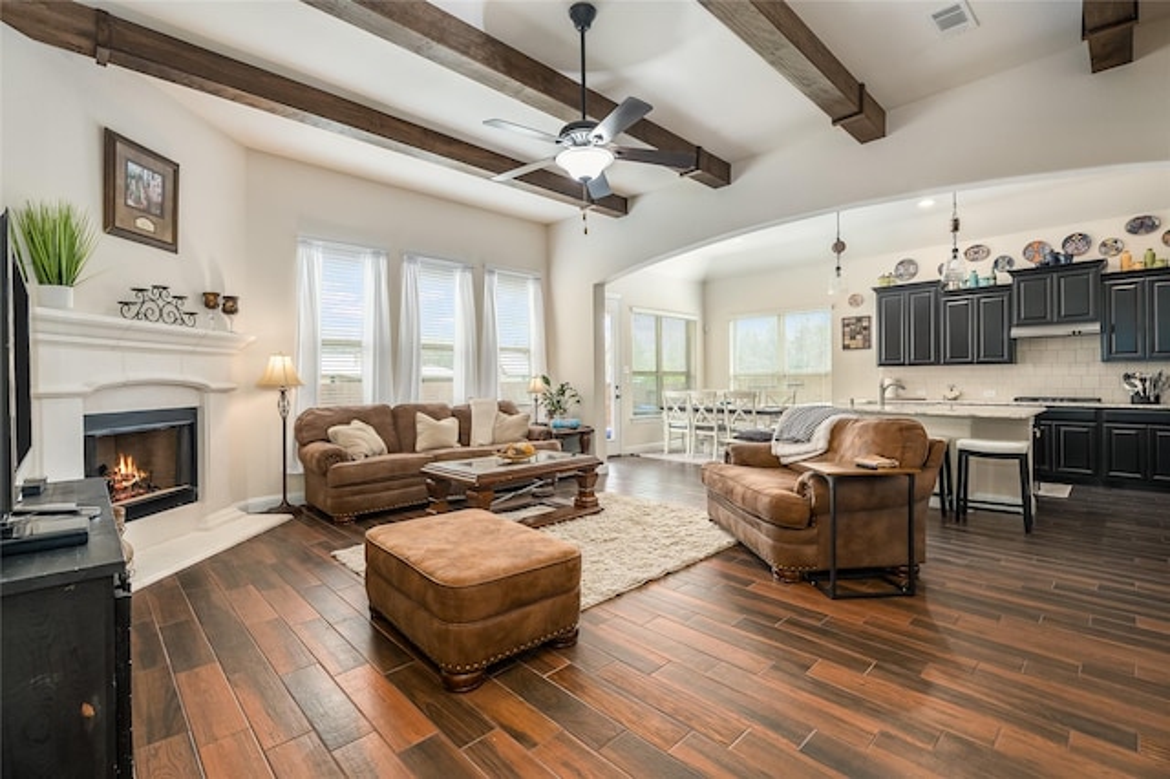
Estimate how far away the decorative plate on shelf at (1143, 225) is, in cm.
567.2
